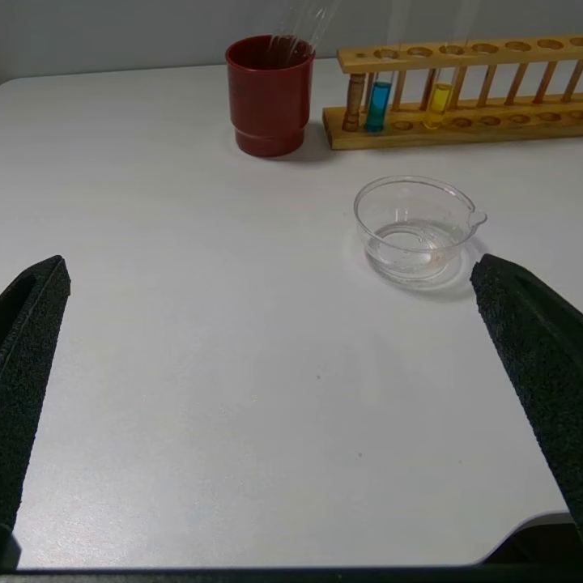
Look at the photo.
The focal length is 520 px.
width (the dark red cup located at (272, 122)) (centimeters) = 7.3
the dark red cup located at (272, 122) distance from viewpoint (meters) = 0.485
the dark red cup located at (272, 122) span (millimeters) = 113
